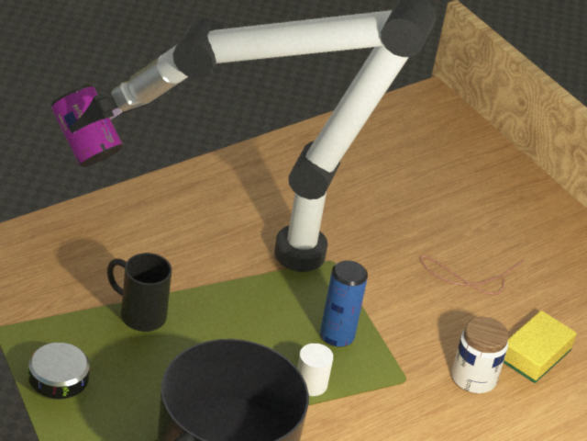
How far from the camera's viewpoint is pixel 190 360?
2367 mm

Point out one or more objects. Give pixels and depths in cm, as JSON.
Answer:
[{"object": "sponge", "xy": [538, 346], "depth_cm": 255.8}, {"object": "cylinder", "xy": [315, 367], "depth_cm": 243.5}]

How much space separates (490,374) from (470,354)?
0.048m

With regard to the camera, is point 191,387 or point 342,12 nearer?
point 191,387

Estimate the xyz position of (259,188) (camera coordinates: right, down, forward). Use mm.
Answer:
(-56, -52, 2811)

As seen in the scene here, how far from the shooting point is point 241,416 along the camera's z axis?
242.0 centimetres

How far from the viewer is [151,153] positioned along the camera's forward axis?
4.021m

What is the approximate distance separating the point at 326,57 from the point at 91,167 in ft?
2.530

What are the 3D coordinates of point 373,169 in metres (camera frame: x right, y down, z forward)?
(0.135, -0.086, 2.887)

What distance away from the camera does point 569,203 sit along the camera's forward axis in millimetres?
2885

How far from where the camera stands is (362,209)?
2.804 metres

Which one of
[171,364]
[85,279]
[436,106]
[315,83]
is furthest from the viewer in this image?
[315,83]

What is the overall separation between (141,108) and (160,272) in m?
1.661

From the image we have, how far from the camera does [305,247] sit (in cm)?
265.3

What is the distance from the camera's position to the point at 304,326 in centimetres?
257.8

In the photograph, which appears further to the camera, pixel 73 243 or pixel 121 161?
pixel 121 161

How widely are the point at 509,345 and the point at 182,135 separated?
1689 mm

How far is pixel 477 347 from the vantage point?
8.081ft
